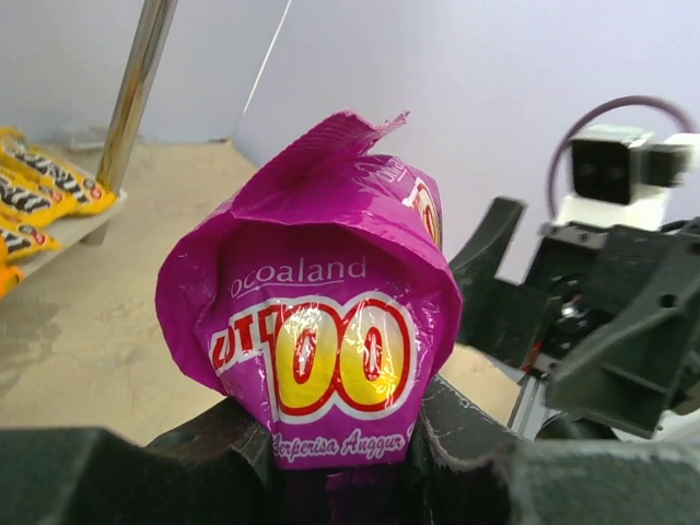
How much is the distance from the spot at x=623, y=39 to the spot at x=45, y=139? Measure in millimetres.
790 mm
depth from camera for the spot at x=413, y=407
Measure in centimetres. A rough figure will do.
8 cm
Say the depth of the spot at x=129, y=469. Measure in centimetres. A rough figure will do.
3 cm
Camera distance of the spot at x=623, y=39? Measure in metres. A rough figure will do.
0.61 m
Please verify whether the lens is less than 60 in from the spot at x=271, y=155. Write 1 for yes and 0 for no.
1
